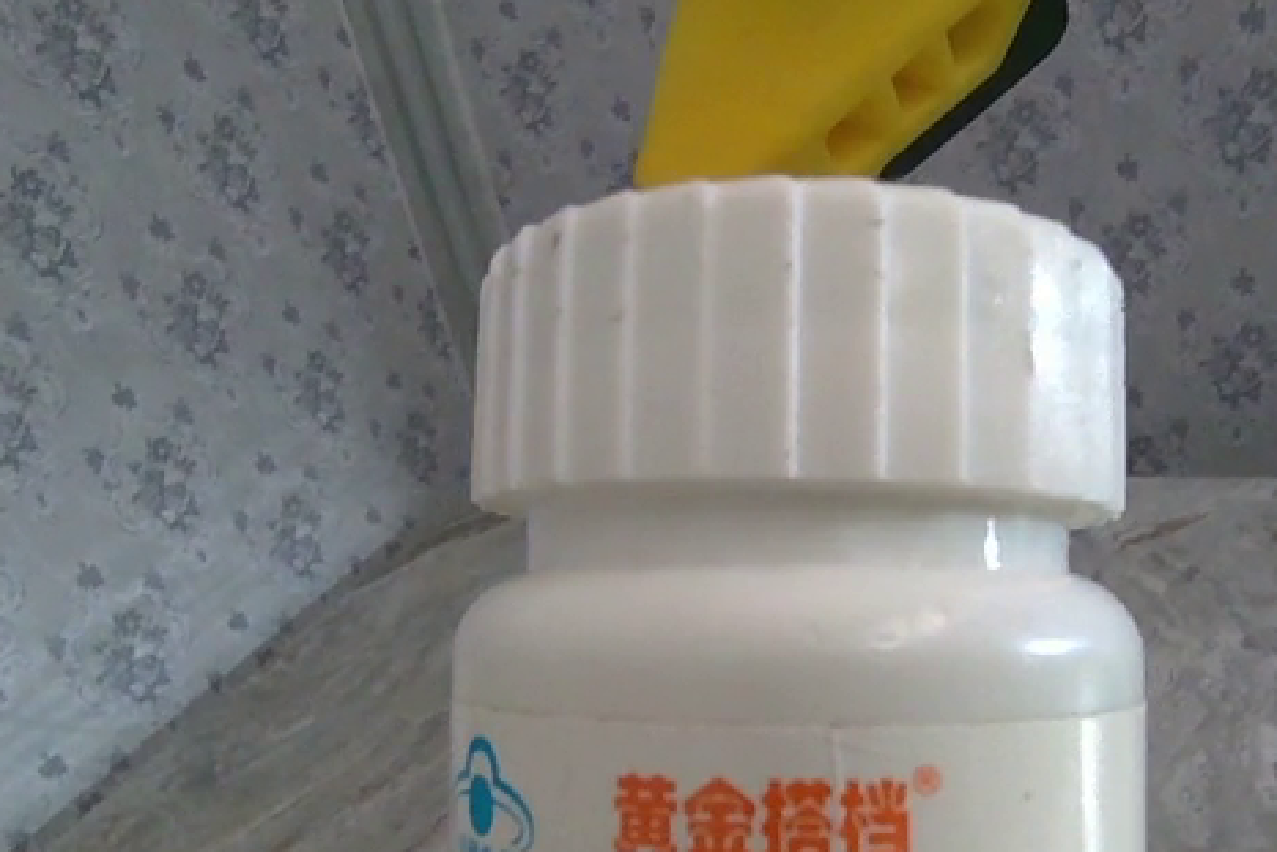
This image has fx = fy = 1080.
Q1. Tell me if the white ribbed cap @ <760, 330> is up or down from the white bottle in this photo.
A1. Up.

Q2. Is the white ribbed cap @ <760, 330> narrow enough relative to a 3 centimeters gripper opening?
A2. Yes.

